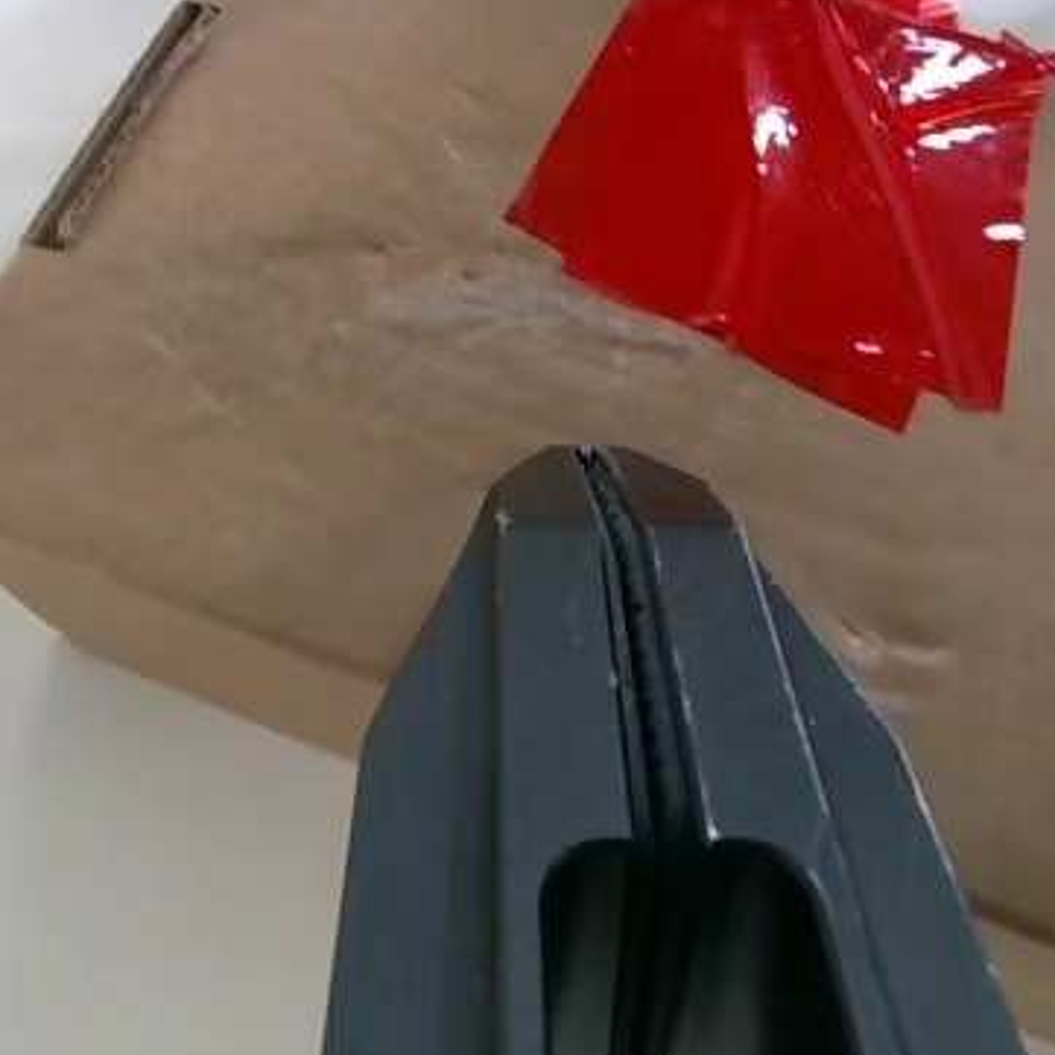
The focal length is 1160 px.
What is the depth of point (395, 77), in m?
0.124
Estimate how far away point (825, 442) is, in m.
0.105
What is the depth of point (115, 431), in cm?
10.4
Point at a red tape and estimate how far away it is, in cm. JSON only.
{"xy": [784, 165], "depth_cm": 11.8}
